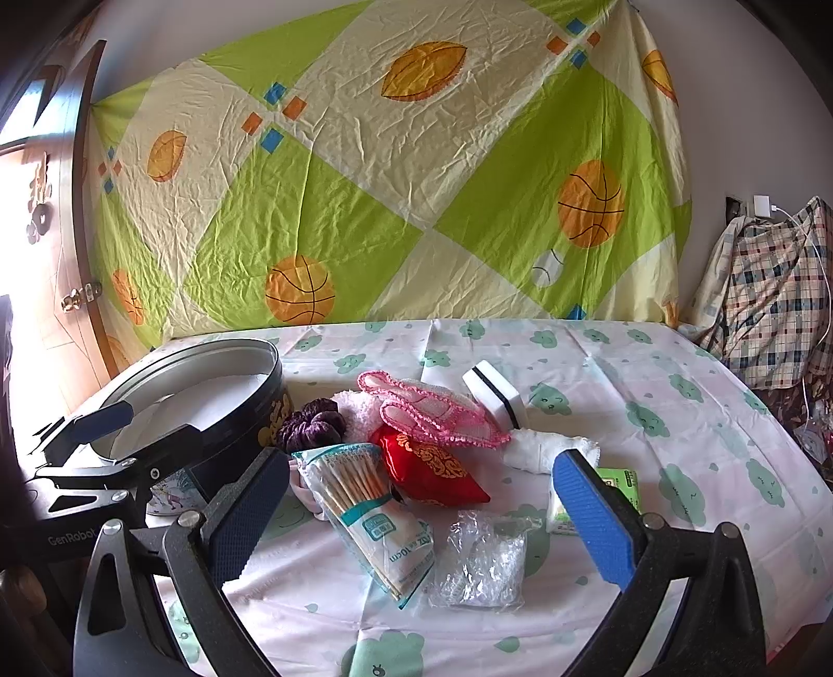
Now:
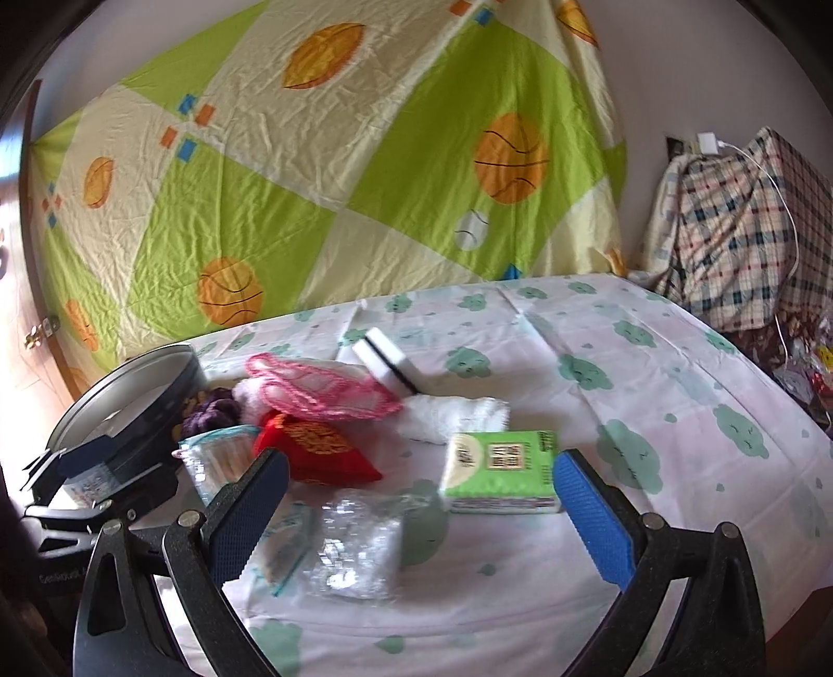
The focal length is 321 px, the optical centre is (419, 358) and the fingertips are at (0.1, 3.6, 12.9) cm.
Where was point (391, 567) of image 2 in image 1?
[518, 579]
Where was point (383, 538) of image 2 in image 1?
[511, 554]
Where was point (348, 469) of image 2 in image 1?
[467, 493]
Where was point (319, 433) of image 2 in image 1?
[441, 457]
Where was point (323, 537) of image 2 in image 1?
[455, 554]
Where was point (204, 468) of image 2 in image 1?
[328, 486]
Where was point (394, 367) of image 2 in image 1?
[507, 402]
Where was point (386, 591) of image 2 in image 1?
[511, 599]
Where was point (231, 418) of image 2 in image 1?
[339, 432]
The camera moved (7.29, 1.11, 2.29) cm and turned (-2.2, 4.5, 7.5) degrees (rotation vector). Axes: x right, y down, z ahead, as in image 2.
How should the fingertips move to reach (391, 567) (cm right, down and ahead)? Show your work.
Match in image 1: (518, 579)
Lens distortion: too large to triangulate
Estimated depth ≈ 12.9 cm
Right of the camera ≈ -1.4 cm
Down from the camera ≈ 10.0 cm
From the fingertips = (right, down, depth) - fingertips = (-1.4, 10.0, 12.9) - (0.1, 3.6, 12.9) = (-1.5, 6.4, 0.0) cm
Between the fingers? no
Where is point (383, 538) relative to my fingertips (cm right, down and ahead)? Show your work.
Match in image 1: (511, 554)
Lens distortion: too large to triangulate
Estimated depth ≈ 14.2 cm
Right of the camera ≈ -1.8 cm
Down from the camera ≈ 9.0 cm
From the fingertips = (right, down, depth) - fingertips = (-1.8, 9.0, 14.2) - (0.1, 3.6, 12.9) = (-1.9, 5.4, 1.3) cm
Between the fingers? no
